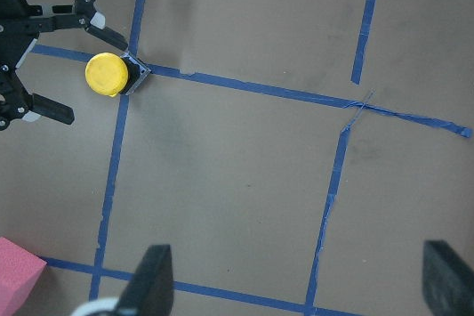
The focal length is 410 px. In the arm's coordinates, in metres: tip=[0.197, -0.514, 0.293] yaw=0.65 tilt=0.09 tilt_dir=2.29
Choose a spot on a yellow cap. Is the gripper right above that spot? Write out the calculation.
Yellow cap: pixel (107, 70)
Where the gripper would land: (279, 152)
Offset right in the picture ≈ -0.157 m
Offset up in the picture ≈ 0.088 m
Picture right, in the arm's axes = (cos(yaw), sin(yaw)) = (cos(0.65), sin(0.65)) = (0.796, 0.605)
Picture up, in the arm's axes = (-sin(yaw), cos(yaw)) = (-0.605, 0.796)
Move = offset right · picture right + offset up · picture up = -0.157 · (0.796, 0.605) + 0.088 · (-0.605, 0.796) = (-0.178, -0.025) m
New position = tip + move = (0.197, -0.514) + (-0.178, -0.025) = (0.019, -0.539) m
Length of the move = √((-0.178)² + (-0.025)²) = 0.180 m
Lined up (within 0.02 m)? 0.180 ≥ 0.02, so no
